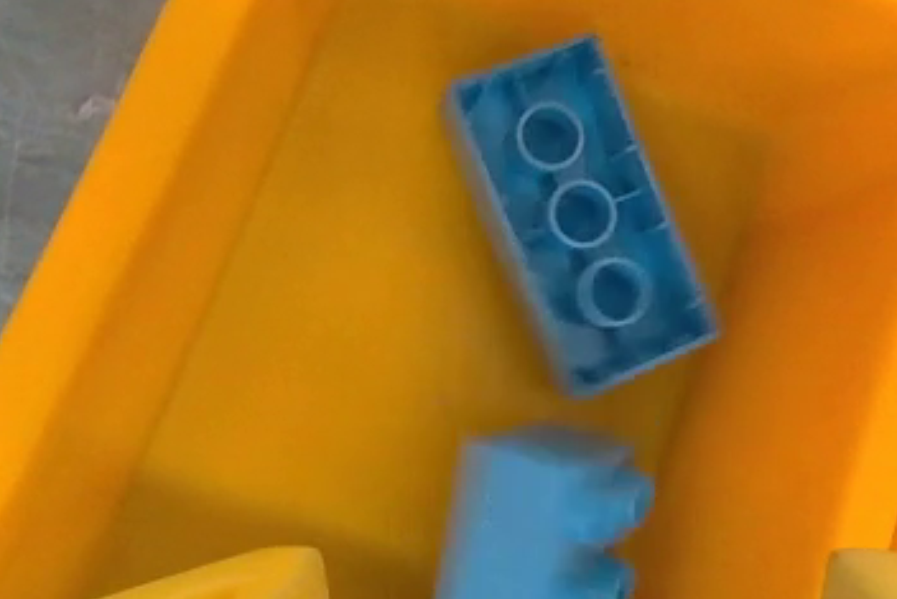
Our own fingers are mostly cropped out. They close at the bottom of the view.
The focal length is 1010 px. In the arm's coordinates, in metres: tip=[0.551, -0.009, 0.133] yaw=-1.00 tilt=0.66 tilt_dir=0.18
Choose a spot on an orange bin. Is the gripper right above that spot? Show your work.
Orange bin: at (263, 330)
Where the gripper would land: (444, 498)
Gap right in the picture ≈ -0.031 m
Gap up in the picture ≈ 0.031 m
Picture right, in the arm's axes = (cos(yaw), sin(yaw)) = (cos(-1.00), sin(-1.00)) = (0.540, -0.841)
Picture up, in the arm's axes = (-sin(yaw), cos(yaw)) = (0.841, 0.540)
Move = gap right * picture right + gap up * picture up = -0.031 * (0.540, -0.841) + 0.031 * (0.841, 0.540) = (0.009, 0.043) m
Goal = tip + move = (0.551, -0.009) + (0.009, 0.043) = (0.560, 0.034) m
Length of the move = sqrt(0.009^2 + 0.043^2) = 0.044 m
Lined up (within 0.02 m)? 0.044 >= 0.02, so no
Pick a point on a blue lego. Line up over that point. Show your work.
Blue lego: at (531, 590)
Where the gripper would land: (444, 498)
Gap right in the picture ≈ 0.013 m
Gap up in the picture ≈ -0.013 m
Picture right, in the arm's axes = (cos(yaw), sin(yaw)) = (cos(-1.00), sin(-1.00)) = (0.540, -0.841)
Picture up, in the arm's axes = (-sin(yaw), cos(yaw)) = (0.841, 0.540)
Move = gap right * picture right + gap up * picture up = 0.013 * (0.540, -0.841) + (-0.013) * (0.841, 0.540) = (-0.004, -0.018) m
Goal = tip + move = (0.551, -0.009) + (-0.004, -0.018) = (0.547, -0.027) m
Length of the move = sqrt((-0.004)^2 + (-0.018)^2) = 0.018 m
Lined up before the move (within 0.02 m)? 0.018 < 0.02, so yes
